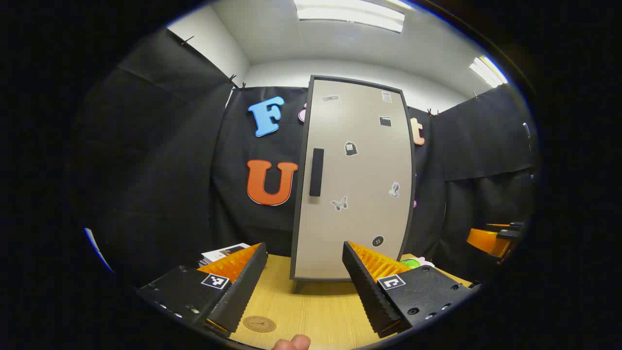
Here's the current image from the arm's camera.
1. What's the distance between the point at 392,280 and the point at 347,79? I need it in centimeters.
Measured point to point, the point at 392,280 and the point at 347,79 are 68 cm apart.
2. Of the two, the point at 430,148 and the point at 364,63, which one is farther back?
Ranking the point at 430,148 and the point at 364,63 by depth, the farther comes out as the point at 364,63.
3. depth of the point at 392,280
I need it in centimeters.
The range from the camera to the point at 392,280 is 6 cm.
